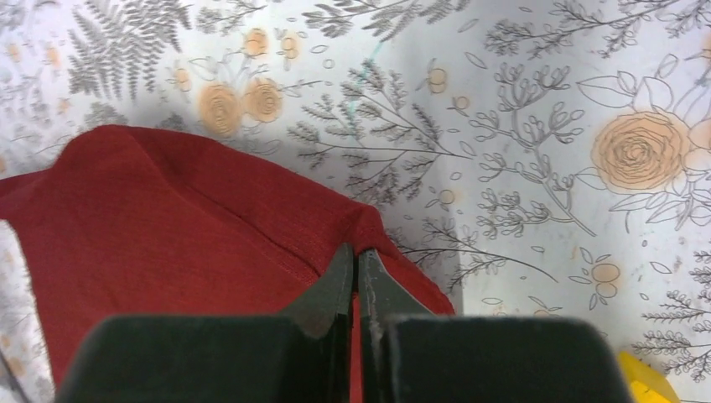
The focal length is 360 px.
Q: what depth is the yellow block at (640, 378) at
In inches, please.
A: 7.2
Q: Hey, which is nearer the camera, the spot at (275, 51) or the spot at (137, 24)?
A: spot at (275, 51)
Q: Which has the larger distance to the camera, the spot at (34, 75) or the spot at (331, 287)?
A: spot at (34, 75)
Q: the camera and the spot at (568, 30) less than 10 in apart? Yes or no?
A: Yes.
